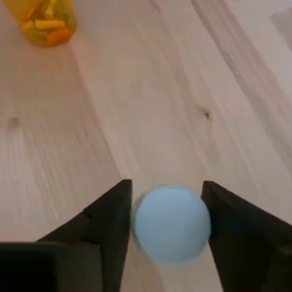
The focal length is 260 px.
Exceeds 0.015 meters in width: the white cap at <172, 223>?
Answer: Yes
